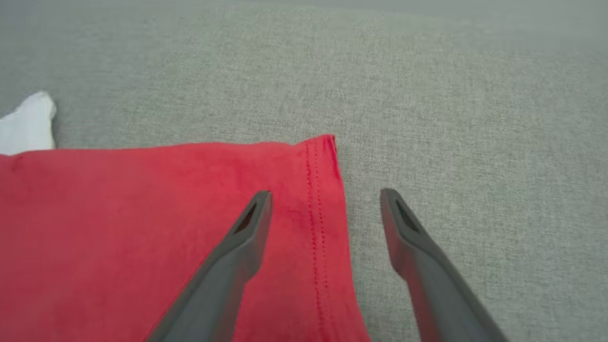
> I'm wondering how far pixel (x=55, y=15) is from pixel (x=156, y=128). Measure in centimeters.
approx 17.5 cm
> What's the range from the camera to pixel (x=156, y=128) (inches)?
Roughly 6.6 in.
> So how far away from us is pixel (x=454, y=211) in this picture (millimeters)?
Around 142 mm.
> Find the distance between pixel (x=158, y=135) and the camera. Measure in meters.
That's 0.166 m.
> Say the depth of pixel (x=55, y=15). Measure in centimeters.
Roughly 23.0 cm.
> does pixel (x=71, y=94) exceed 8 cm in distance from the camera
yes
